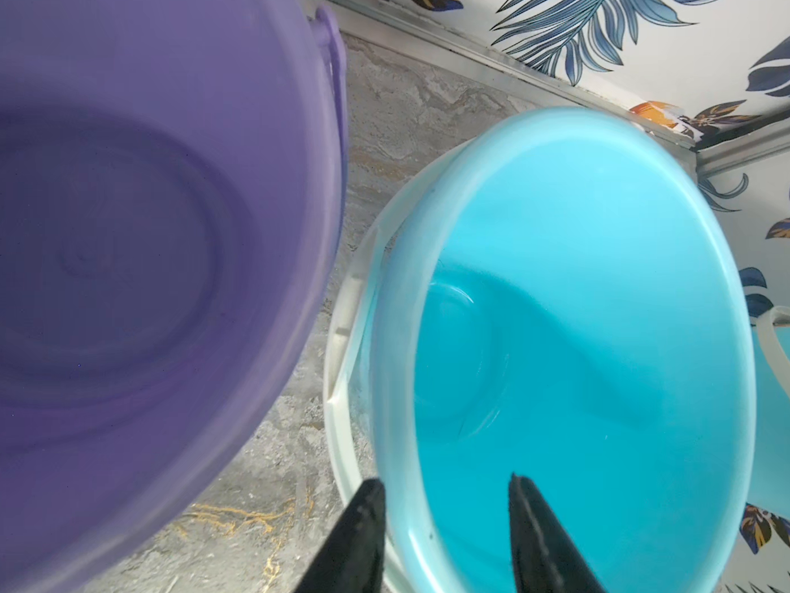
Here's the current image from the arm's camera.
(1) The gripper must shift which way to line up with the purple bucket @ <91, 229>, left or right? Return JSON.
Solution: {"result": "left"}
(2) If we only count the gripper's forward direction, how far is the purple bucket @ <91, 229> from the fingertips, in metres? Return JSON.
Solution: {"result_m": 0.149}
